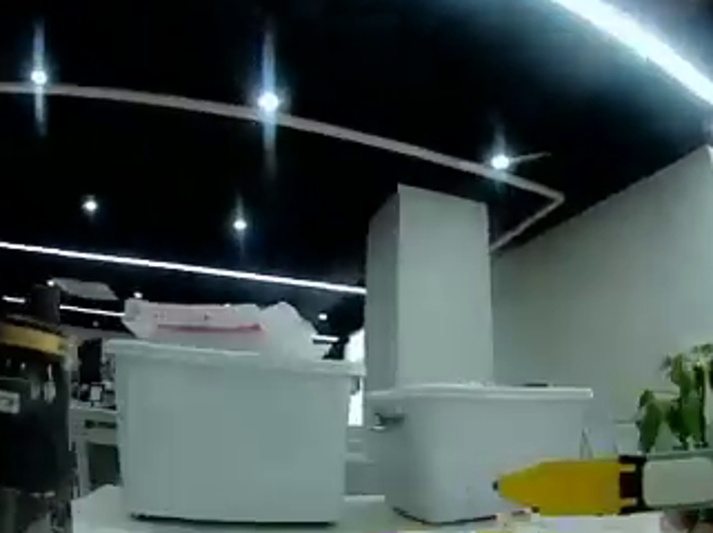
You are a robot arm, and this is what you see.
> Judging from the image, how far is pixel (551, 196) from the plant at pixel (678, 400)?
About 3.16 m
> Which object lies further away from the lens, the plant at pixel (678, 400) or pixel (254, 518)?
The plant at pixel (678, 400)
> Work out how far pixel (649, 194) is from the camera's viewpoint.
About 3.00 m
> How far does pixel (498, 252) lie from the point of view of this shot?
About 5.04 m
> the depth at pixel (372, 500)?
About 0.97 m
> What is the distance between the camera and pixel (705, 87)?
About 2.01 m
